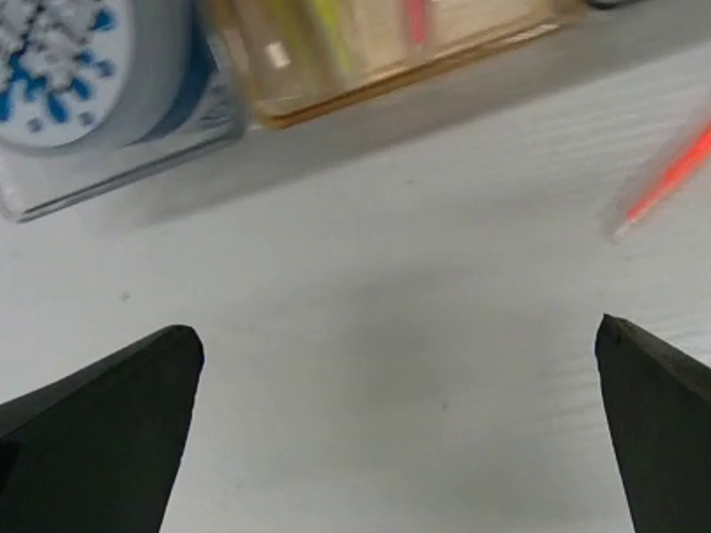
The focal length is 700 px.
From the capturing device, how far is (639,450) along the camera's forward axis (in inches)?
4.68

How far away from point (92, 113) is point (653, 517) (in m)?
0.146

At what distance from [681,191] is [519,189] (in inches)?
1.97

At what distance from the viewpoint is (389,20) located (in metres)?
0.215

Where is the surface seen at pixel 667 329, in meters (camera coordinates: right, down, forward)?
(0.101, 0.020, 0.218)

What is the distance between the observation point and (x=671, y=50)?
0.197 metres

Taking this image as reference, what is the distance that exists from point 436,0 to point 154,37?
3.55 inches

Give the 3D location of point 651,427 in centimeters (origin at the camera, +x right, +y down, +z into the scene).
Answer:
(4.9, 2.7, 11.2)

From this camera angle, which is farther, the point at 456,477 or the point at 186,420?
the point at 456,477

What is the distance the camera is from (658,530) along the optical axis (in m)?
0.110

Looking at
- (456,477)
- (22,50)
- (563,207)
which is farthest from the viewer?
(456,477)

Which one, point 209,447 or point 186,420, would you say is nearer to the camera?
point 186,420

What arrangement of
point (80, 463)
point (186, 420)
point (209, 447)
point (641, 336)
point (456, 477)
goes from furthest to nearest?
point (209, 447), point (456, 477), point (186, 420), point (641, 336), point (80, 463)

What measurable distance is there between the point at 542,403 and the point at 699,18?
13.2 centimetres

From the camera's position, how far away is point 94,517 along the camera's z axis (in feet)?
0.350

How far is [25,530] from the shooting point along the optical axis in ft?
0.294

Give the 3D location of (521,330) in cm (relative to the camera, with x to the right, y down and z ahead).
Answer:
(5.6, 2.2, 23.2)

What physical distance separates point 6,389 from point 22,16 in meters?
0.179

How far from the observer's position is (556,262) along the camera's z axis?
22.2 centimetres

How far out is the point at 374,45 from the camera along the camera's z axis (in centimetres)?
21.8

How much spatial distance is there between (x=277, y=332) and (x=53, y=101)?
0.378 feet

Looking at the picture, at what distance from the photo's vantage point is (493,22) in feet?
0.681

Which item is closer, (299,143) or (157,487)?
(157,487)
